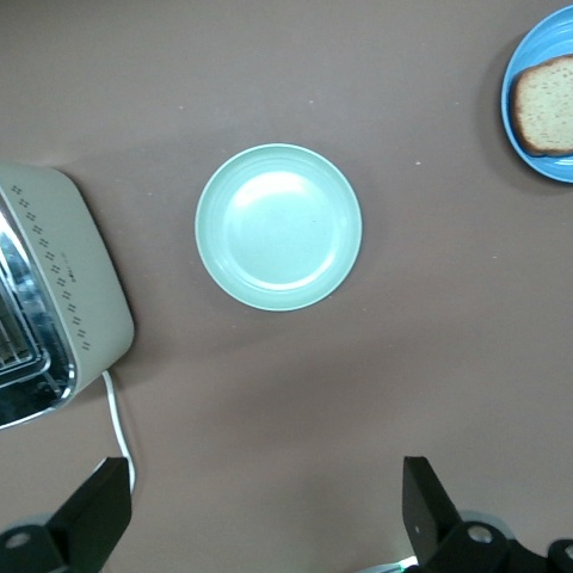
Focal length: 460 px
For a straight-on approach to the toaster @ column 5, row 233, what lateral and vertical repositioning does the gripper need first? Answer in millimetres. left by 243, then up by 92
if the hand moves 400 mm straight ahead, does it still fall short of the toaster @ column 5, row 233 No
